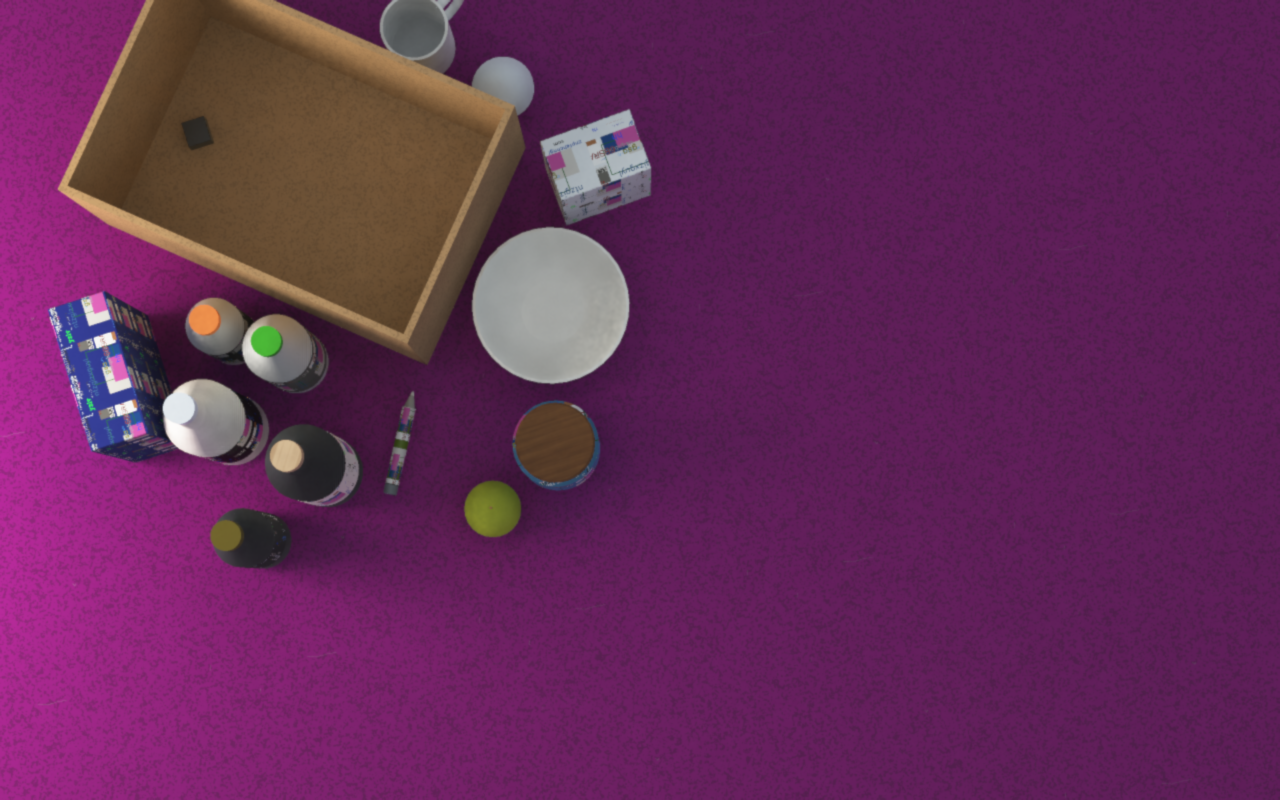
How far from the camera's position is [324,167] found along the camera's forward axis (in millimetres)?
2534

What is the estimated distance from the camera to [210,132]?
2.533 meters

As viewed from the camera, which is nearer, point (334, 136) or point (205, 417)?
point (205, 417)

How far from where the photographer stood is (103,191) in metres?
2.439

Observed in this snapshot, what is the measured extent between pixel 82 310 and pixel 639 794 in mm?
769

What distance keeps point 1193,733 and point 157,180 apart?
4.143 feet

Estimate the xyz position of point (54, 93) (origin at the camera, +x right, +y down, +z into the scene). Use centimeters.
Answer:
(-63.8, -33.4, 254.4)

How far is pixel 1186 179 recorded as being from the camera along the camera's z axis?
8.325ft

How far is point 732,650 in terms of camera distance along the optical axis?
2.495 meters

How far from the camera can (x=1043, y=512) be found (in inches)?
98.73

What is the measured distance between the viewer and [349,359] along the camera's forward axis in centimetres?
252.0

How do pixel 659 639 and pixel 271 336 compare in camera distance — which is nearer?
pixel 271 336

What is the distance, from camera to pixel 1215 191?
99.85 inches

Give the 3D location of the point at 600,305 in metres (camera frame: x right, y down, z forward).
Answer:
(-0.043, -0.102, 2.513)

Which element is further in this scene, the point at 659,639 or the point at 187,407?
the point at 659,639

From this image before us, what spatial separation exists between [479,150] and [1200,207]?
78.5 centimetres

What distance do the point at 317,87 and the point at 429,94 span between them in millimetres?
176
